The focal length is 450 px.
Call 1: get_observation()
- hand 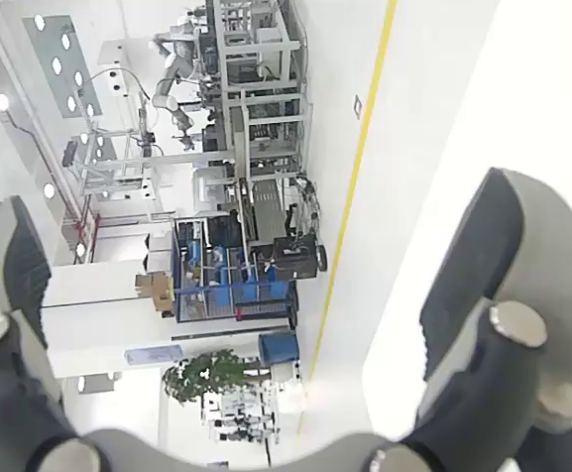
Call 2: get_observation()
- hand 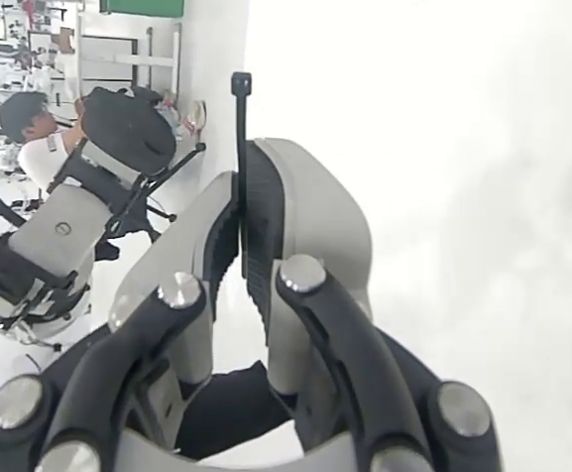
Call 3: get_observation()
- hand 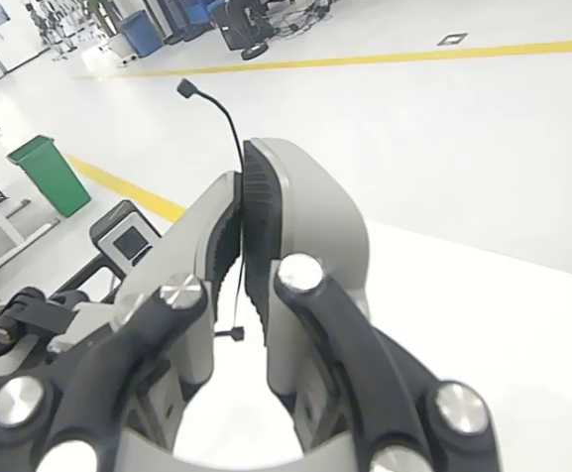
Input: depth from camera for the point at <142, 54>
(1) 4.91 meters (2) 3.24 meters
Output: 1
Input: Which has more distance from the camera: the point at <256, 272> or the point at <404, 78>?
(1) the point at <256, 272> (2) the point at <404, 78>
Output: 2
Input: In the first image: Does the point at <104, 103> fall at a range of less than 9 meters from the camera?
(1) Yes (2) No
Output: 1
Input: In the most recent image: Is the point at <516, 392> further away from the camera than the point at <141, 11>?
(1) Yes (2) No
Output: 2
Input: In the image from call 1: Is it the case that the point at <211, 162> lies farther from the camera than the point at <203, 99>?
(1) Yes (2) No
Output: 1
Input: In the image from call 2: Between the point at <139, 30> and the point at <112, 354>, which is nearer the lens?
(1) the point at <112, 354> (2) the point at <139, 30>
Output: 1
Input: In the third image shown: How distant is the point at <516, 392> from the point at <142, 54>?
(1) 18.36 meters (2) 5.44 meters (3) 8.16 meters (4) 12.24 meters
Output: 2
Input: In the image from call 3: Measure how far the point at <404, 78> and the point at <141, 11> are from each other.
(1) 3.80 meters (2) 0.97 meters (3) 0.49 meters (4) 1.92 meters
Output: 1
